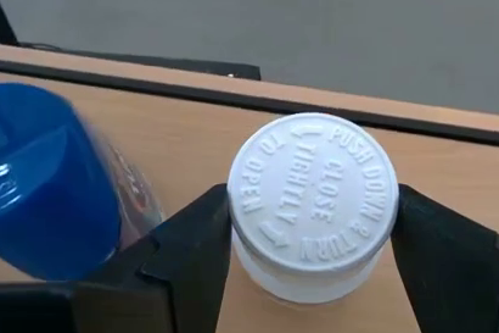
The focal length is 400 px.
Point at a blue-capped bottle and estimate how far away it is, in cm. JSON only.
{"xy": [12, 190], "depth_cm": 10.6}
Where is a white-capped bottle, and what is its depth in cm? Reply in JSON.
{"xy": [314, 206], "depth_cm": 9.6}
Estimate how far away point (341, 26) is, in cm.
134.6
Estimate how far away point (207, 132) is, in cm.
21.0
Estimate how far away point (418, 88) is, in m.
1.25
